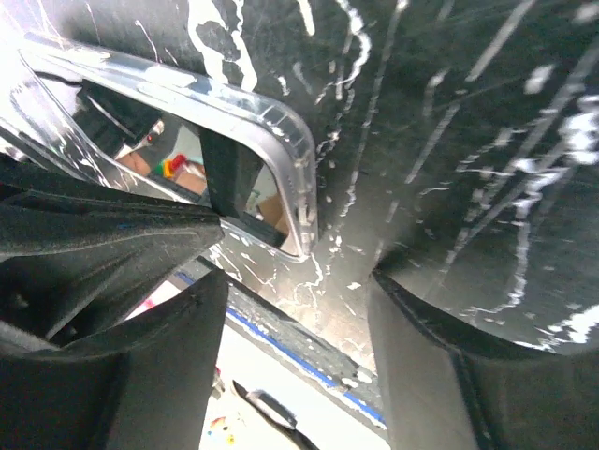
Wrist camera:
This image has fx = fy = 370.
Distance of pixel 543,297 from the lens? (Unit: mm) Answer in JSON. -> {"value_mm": 104}
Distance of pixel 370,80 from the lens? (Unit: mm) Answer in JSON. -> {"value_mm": 89}
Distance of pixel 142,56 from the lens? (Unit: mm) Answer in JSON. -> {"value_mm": 138}
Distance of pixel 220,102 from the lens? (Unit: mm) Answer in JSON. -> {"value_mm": 115}
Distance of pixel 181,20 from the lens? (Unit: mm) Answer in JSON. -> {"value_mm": 112}
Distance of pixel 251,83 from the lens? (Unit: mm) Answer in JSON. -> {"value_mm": 114}
